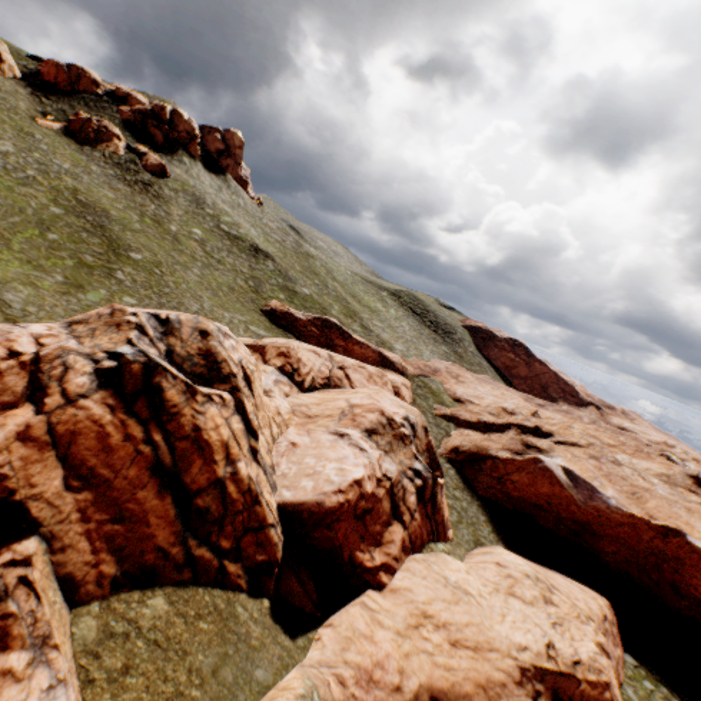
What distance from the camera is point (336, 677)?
702 inches

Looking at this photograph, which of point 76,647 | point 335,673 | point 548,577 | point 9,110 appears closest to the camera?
point 76,647

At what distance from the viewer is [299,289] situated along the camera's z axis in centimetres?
5539

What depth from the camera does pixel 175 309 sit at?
1331 inches

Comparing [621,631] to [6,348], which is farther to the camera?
[621,631]

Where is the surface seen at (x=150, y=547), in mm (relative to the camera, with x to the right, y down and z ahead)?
(-7530, 7357, 16864)

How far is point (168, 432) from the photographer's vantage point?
59.7 ft

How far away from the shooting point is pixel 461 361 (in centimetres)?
7283

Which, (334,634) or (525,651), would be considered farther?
(525,651)

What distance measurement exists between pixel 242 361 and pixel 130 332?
637 centimetres

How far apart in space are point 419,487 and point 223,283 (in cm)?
2840

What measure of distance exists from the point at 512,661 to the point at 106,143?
60345 mm

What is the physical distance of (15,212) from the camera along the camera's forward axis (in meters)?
31.2

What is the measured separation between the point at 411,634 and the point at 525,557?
18.9 meters

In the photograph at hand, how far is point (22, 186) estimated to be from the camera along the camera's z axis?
1360 inches

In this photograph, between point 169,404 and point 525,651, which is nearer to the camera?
point 169,404

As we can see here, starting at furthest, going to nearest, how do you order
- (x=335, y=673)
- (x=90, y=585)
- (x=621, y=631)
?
(x=621, y=631)
(x=335, y=673)
(x=90, y=585)

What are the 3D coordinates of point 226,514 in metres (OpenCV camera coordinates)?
(-5.28, 6.88, 19.16)

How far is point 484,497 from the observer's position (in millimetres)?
40168

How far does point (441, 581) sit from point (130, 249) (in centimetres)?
3322

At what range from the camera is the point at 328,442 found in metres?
26.5

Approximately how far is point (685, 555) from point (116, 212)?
55.9m

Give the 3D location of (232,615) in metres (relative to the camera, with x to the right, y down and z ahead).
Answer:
(-4.65, 10.28, 17.80)
